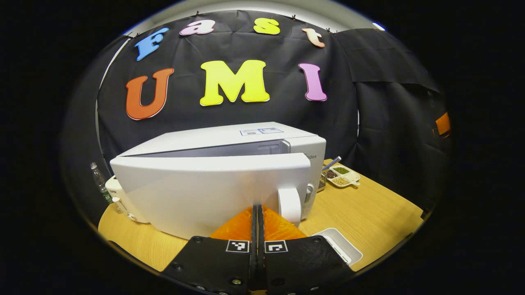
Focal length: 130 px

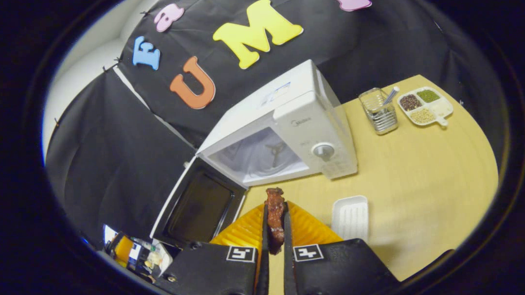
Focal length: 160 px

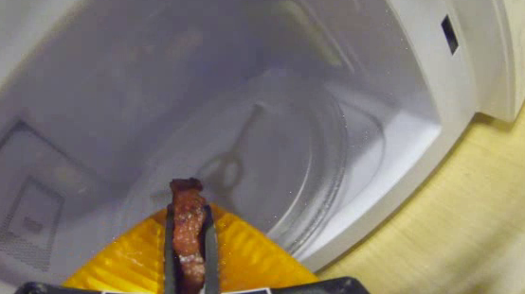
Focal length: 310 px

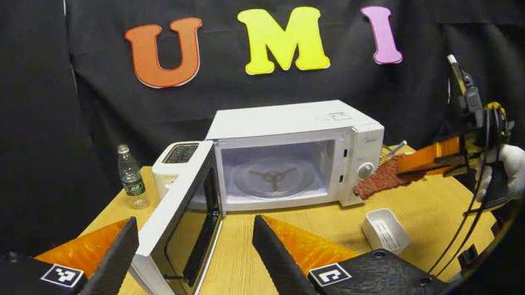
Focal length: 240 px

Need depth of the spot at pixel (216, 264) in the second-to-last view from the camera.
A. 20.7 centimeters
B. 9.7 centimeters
B. 9.7 centimeters

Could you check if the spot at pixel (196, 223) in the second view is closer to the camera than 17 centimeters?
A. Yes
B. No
B. No

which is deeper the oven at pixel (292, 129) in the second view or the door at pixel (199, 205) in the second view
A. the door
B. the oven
A. the door

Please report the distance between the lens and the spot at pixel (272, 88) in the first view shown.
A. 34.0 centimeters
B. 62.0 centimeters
B. 62.0 centimeters

